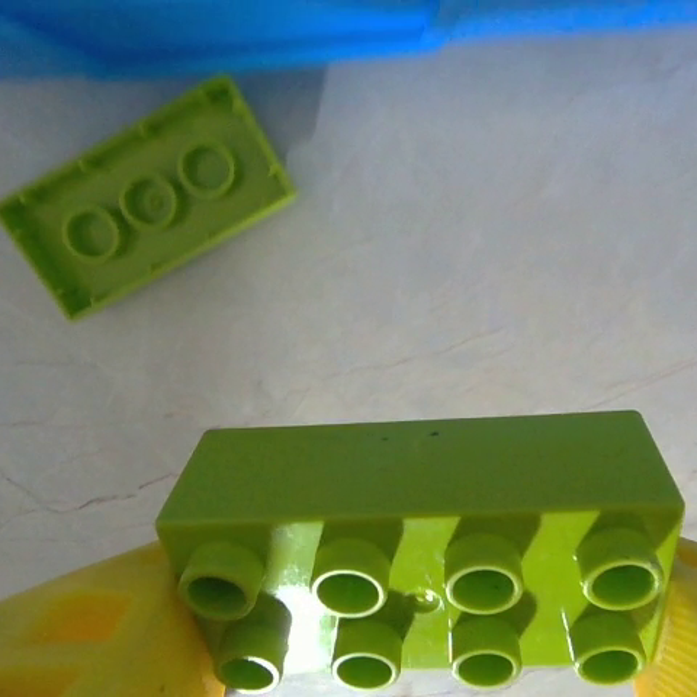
Q: To grasp the green brick near <186, 177>, what opening width is needed? Measure in centimetres.
A: 3.2 cm.
Q: Tell me if the lime eight-stud brick near <482, 548> would slide into a 5.4 cm opening without touching the sides. (Y/N)
A: Y.
Q: The lime eight-stud brick near <482, 548>: how long? Measure in centimetres.
A: 6.6 cm.
